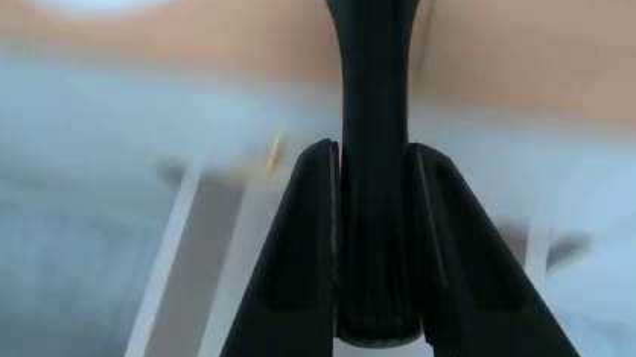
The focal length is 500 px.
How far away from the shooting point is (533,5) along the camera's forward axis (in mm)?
208

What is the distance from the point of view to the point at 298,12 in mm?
217

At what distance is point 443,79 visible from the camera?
0.200 metres

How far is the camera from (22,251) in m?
1.047

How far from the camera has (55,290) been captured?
101.1cm

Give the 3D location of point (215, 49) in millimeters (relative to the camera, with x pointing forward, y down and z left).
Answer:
(214, -55, 44)

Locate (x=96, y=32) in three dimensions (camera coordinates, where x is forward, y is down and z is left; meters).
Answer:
(0.222, -0.065, 0.098)

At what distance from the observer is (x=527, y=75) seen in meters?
0.197

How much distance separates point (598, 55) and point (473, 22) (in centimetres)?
5.2

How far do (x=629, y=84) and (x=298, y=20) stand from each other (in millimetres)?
138

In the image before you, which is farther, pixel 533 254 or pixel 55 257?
pixel 55 257

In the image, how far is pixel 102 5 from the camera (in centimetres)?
22.5

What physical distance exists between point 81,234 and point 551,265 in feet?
2.994

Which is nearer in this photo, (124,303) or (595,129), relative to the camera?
(595,129)

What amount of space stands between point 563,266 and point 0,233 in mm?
1082

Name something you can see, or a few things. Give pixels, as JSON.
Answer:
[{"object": "slim black handle", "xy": [370, 37]}]

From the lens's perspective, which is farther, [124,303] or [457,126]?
[124,303]

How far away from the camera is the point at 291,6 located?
0.717 feet
